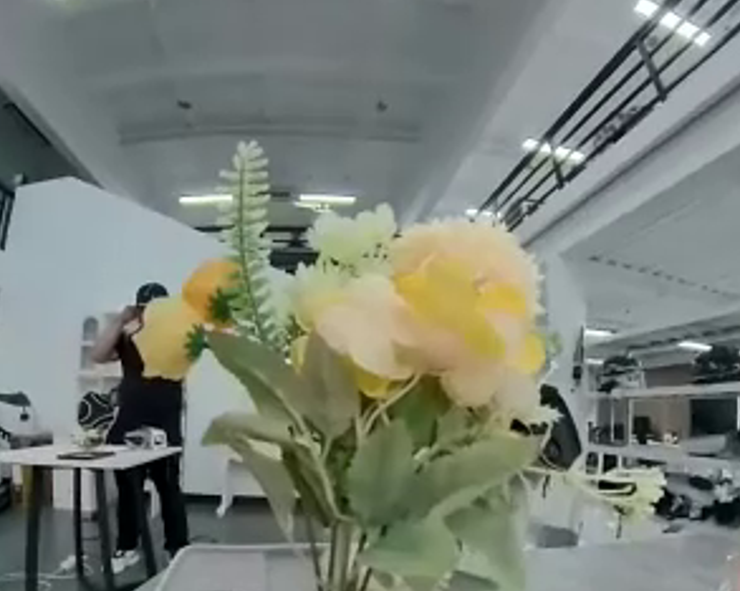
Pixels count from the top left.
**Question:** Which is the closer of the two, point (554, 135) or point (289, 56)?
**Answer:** point (554, 135)

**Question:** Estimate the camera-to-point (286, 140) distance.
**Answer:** 19.0 ft

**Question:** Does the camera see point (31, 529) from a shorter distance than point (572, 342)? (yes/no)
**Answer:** yes

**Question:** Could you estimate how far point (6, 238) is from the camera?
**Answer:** 10.6 ft

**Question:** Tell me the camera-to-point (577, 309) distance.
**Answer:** 10.3 ft

